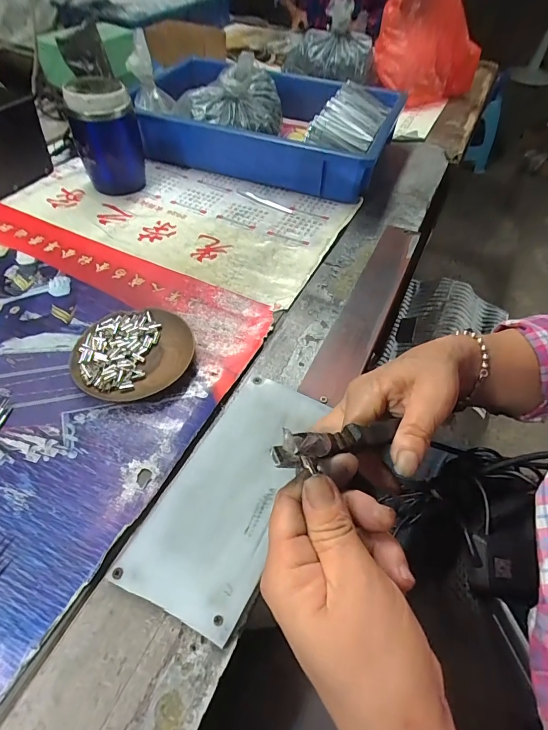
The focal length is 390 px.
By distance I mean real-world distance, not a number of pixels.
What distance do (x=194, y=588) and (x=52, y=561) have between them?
0.11m

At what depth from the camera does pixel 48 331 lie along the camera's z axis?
411 millimetres

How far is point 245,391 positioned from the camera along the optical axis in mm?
368

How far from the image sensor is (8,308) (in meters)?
0.43

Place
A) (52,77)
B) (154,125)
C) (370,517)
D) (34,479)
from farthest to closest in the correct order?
(52,77) → (154,125) → (34,479) → (370,517)

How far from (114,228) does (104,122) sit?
12.8 centimetres

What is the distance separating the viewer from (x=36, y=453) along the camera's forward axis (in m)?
0.33

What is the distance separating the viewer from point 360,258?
50.8 cm

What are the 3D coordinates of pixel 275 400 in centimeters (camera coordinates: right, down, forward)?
(0.2, 3.4, 36.1)

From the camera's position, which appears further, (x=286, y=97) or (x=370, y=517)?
(x=286, y=97)

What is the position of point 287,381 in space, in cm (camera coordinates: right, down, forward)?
(1.3, 1.6, 38.2)

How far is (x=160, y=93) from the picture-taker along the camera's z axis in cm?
61.5

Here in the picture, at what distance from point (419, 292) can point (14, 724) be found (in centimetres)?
137.6

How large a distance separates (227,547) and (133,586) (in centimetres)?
6.7

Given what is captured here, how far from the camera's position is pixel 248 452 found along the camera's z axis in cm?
33.0

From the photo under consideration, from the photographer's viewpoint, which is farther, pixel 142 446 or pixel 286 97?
pixel 286 97

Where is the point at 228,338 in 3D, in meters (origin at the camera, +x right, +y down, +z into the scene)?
(-0.048, -0.028, 0.412)

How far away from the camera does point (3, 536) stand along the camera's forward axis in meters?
0.29

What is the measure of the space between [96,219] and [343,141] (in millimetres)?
365

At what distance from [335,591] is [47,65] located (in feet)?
2.94

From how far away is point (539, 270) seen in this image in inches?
58.98

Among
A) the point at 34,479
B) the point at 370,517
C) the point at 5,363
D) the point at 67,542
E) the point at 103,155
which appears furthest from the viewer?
the point at 103,155

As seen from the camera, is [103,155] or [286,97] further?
[286,97]
